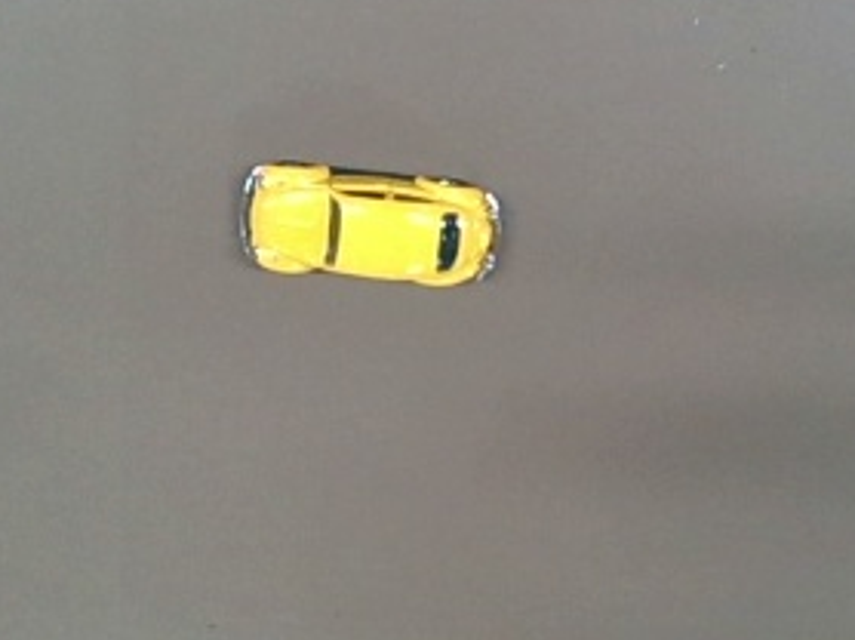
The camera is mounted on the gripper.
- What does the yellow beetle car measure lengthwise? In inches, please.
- ~4.5 inches.
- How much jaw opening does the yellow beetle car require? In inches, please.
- ~1.8 inches.
